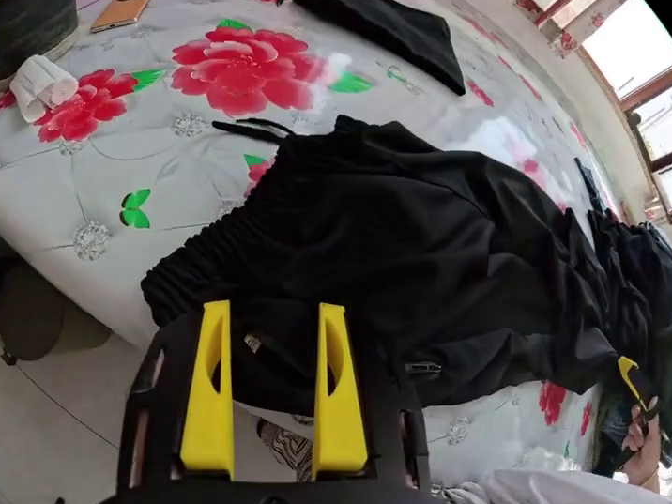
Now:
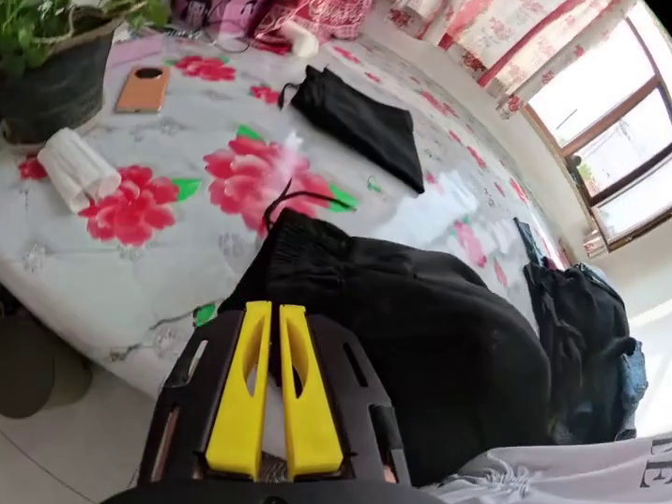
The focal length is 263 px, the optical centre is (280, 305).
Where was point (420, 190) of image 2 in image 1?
[459, 91]
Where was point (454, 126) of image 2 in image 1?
[504, 54]
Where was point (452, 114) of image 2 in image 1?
[502, 44]
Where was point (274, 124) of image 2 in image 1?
[269, 17]
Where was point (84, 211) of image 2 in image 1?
[39, 120]
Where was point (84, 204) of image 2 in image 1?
[40, 113]
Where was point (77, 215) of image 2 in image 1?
[33, 125]
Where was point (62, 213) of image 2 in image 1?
[21, 127]
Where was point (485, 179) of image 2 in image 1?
[542, 111]
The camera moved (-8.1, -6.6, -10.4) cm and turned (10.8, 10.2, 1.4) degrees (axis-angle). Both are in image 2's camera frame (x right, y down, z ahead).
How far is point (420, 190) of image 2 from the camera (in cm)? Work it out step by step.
In image 1: (459, 91)
Lens distortion: too large to triangulate
Depth by eye ≈ 58.7 cm
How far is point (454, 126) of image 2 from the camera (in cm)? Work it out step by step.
In image 1: (504, 54)
Lens distortion: too large to triangulate
Depth by eye ≈ 109.5 cm
